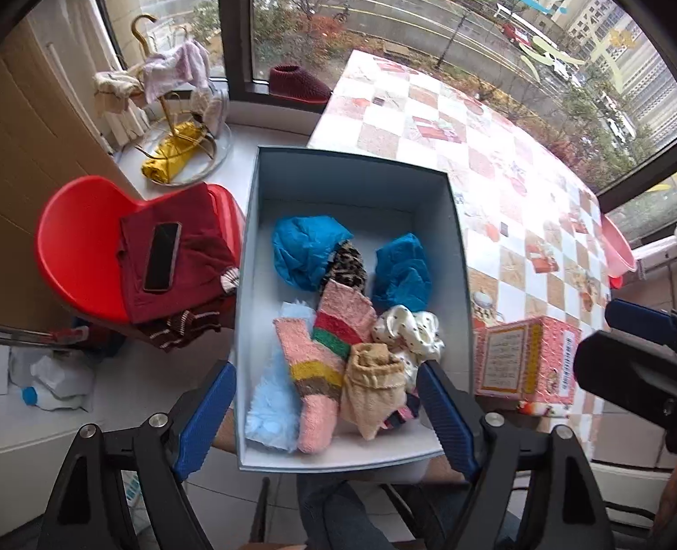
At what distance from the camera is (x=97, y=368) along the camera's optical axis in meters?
0.646

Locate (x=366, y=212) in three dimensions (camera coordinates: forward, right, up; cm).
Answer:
(34.7, 3.7, 8.1)

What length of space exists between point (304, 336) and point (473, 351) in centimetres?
15.3

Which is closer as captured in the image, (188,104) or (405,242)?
(405,242)

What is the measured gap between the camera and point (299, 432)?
0.181 meters

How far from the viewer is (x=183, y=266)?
51.7 cm

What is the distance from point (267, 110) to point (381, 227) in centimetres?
88.9

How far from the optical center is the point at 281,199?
0.326 metres

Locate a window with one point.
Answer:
[422, 23]

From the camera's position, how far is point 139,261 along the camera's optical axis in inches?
19.27

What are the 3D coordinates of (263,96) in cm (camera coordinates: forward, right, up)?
(85.4, -27.2, 68.5)

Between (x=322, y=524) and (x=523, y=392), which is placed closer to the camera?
(x=523, y=392)

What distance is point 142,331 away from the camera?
45.9cm

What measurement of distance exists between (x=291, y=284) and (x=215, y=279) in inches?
12.10

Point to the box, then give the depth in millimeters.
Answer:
(353, 175), 284 millimeters

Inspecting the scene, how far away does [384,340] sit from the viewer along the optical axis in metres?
0.255

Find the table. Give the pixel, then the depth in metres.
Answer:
[511, 175], 0.442 metres

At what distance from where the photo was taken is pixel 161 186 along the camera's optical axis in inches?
33.95

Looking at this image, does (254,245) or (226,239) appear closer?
(254,245)

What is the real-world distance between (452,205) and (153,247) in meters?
0.582
